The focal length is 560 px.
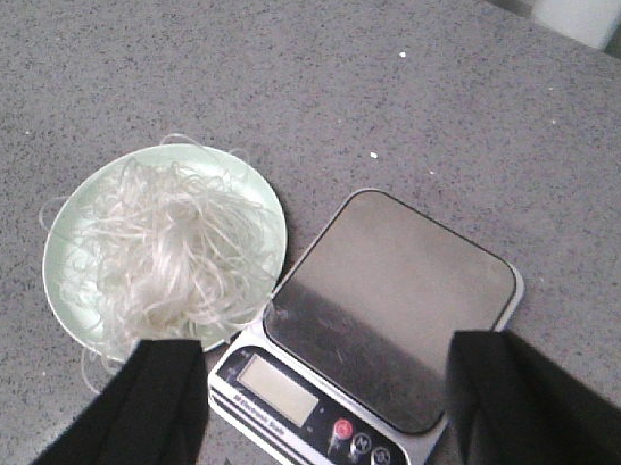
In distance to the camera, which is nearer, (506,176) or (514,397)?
(514,397)

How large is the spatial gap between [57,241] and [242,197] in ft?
0.481

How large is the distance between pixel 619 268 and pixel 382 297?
19.1 cm

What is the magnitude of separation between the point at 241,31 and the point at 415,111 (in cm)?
19.1

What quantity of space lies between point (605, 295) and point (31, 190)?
18.43 inches

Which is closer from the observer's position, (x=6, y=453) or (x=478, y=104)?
(x=6, y=453)

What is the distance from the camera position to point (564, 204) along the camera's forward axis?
456 millimetres

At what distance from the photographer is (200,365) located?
4.11 inches

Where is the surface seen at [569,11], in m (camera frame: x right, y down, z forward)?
(0.240, -0.204, 0.520)

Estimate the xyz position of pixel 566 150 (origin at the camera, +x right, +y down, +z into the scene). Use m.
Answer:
(0.218, -0.070, 0.478)

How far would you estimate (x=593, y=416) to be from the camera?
0.078 m

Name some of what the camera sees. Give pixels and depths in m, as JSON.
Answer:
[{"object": "scale", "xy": [397, 295], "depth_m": 0.390}, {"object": "vermicelli", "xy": [174, 249], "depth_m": 0.374}]

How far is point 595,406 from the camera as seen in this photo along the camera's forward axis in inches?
3.17

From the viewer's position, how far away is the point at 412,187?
1.532 feet

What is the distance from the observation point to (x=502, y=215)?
1.487 feet

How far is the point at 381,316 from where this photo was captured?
384 mm

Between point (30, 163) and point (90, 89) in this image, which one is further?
point (90, 89)

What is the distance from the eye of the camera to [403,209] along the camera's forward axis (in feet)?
1.368
